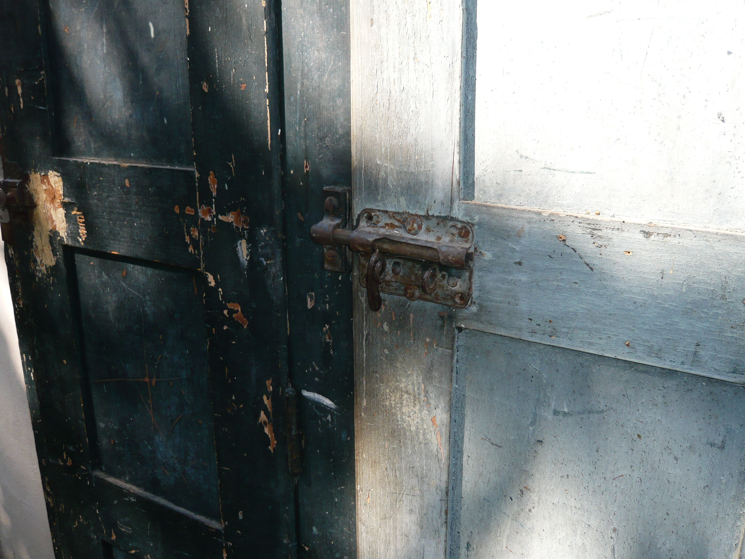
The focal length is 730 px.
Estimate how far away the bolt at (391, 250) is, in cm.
56.1
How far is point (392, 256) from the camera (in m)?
0.55
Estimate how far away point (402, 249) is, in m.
0.55
